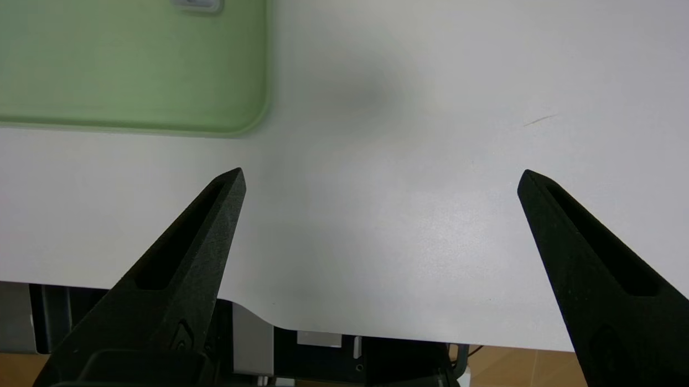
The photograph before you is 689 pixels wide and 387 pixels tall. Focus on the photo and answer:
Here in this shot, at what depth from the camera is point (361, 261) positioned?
296 mm

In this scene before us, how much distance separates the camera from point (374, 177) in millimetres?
281

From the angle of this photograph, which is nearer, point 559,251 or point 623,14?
point 559,251

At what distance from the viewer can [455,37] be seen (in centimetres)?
25.8

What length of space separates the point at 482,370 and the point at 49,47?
4.183 feet

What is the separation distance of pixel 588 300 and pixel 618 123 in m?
0.243

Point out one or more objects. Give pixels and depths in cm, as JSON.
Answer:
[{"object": "tray", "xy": [130, 79], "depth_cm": 28.2}]

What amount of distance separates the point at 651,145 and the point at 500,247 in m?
0.131

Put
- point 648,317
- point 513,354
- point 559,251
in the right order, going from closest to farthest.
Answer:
point 648,317 → point 559,251 → point 513,354

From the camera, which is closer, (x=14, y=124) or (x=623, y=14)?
(x=623, y=14)

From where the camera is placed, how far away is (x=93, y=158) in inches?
11.72

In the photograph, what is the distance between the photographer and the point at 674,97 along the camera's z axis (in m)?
0.253

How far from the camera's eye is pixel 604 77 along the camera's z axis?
0.833 feet

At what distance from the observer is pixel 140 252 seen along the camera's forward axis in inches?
12.25

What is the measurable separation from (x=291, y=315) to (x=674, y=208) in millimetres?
314

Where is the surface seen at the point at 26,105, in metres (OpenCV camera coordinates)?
(-0.258, -0.072, 0.293)

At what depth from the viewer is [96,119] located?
0.953 feet

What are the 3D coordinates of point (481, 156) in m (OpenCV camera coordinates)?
(0.104, -0.028, 0.272)
